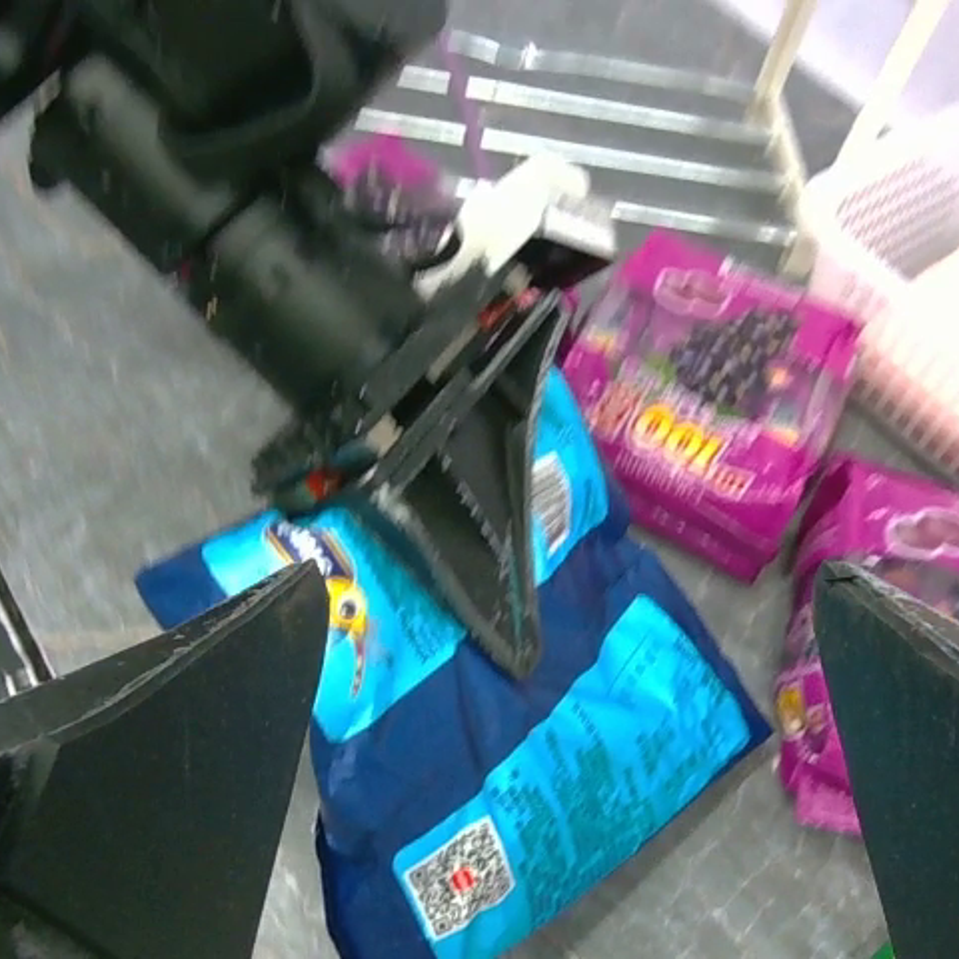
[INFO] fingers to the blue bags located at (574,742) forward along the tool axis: 3.1 cm
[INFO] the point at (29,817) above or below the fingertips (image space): below
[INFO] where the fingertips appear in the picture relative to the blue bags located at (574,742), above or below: above
